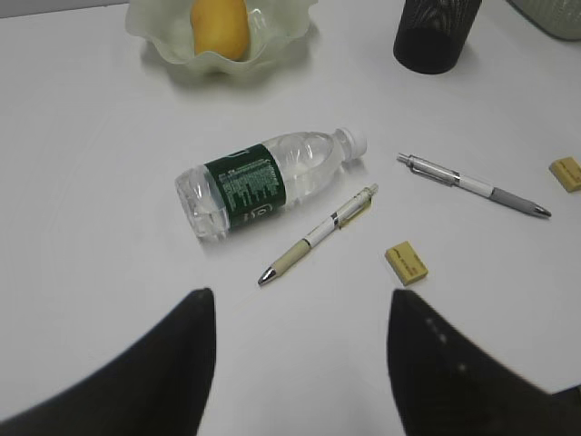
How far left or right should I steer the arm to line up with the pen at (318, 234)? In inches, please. Maybe 0.8 inches to the right.
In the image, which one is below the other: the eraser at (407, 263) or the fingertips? The fingertips appear below the eraser at (407, 263) in the image.
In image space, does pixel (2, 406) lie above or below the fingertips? In the photo, pixel (2, 406) is below the fingertips.
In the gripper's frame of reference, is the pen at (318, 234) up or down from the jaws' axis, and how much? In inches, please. The up/down move of the end effector in its own frame that lines it up with the pen at (318, 234) is 3.6 inches down.
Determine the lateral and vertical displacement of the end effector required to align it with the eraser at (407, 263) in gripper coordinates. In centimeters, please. It's 9.3 centimeters to the right and 10.7 centimeters down.
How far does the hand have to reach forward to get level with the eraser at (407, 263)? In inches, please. That'd be 9.1 inches.
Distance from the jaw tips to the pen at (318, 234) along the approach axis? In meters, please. 0.253 meters in the pointing direction.
